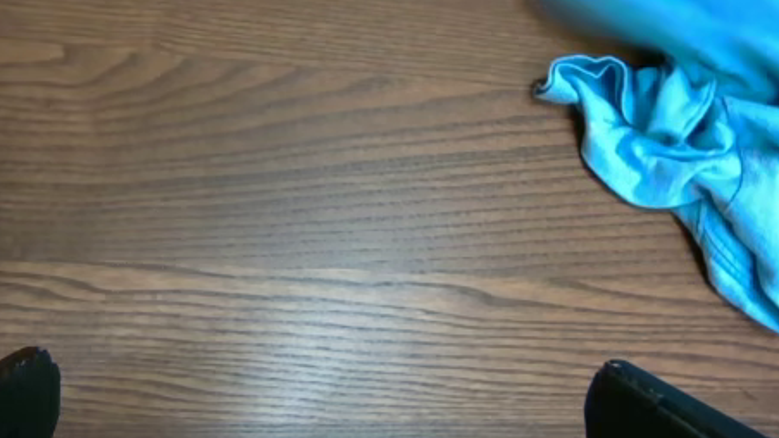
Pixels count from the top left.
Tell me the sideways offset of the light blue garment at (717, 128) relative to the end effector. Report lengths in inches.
9 inches right
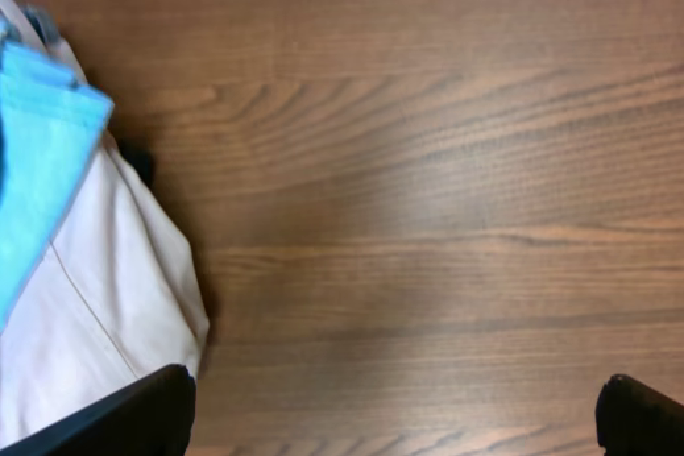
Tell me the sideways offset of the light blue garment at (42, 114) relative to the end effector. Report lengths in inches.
7 inches left
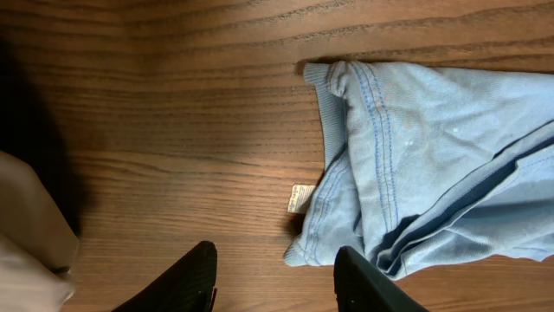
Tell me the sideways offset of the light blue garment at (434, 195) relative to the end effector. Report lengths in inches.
5 inches right
